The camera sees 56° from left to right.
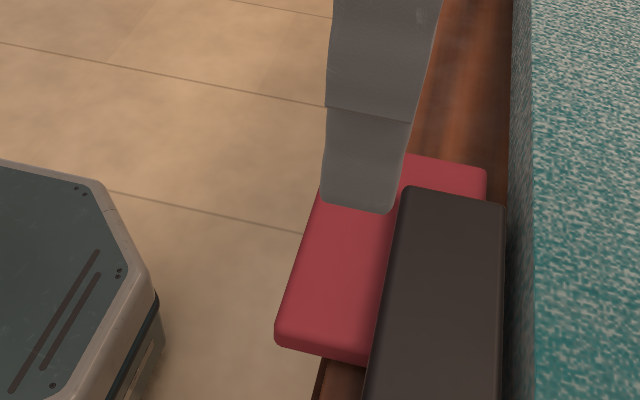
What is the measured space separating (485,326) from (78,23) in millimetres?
1776

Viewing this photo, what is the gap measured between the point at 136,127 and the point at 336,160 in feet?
4.76

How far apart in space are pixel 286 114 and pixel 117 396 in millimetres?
900

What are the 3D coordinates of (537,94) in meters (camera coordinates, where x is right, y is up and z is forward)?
(0.207, 0.100, 0.568)

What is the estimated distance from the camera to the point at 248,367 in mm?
1118

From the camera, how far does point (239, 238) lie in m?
1.32

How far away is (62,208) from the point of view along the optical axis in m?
1.01

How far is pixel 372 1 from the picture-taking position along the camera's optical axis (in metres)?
0.14

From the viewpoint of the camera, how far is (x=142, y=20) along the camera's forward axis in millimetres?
1873

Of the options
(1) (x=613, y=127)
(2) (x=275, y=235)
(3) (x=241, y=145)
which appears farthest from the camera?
(3) (x=241, y=145)

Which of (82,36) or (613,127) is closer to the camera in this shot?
(613,127)

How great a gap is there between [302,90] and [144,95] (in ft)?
1.42

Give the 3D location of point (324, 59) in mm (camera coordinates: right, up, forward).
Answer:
(14, 422, 1794)

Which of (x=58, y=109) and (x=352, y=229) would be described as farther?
(x=58, y=109)

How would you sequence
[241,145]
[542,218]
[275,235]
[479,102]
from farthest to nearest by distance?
[241,145] → [275,235] → [479,102] → [542,218]

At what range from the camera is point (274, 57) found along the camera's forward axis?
1.78m

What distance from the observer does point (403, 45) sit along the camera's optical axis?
14.3 cm

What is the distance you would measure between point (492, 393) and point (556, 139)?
0.806ft

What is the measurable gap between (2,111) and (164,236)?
0.62 m

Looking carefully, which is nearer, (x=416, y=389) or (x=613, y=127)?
(x=416, y=389)

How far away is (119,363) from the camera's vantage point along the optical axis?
90.5 centimetres

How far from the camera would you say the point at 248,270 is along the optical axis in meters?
1.26

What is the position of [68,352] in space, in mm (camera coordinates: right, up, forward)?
(-353, -214, 839)
